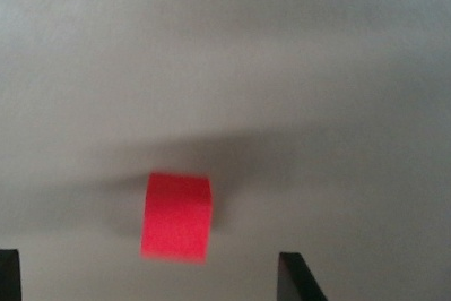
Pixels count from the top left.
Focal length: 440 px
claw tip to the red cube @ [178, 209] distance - 5.3 centimeters.
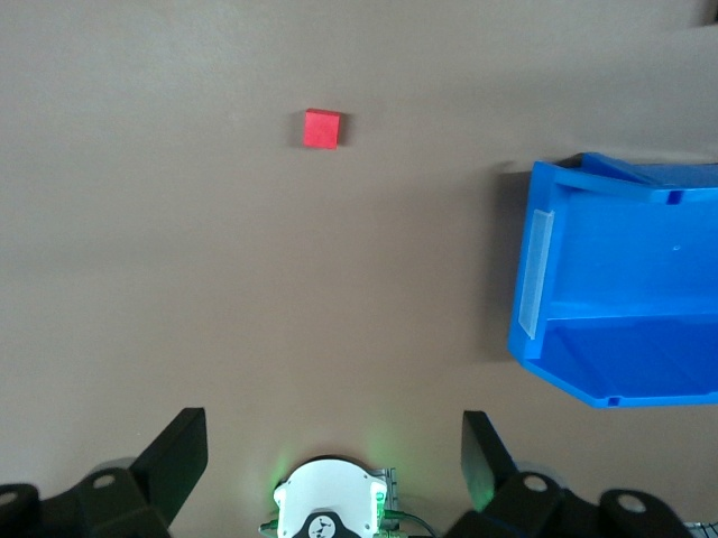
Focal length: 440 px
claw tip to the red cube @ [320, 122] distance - 34.9 centimeters.
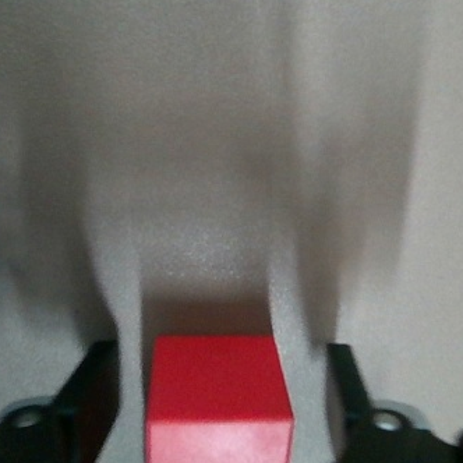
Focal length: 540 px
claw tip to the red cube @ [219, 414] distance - 4.3 centimeters.
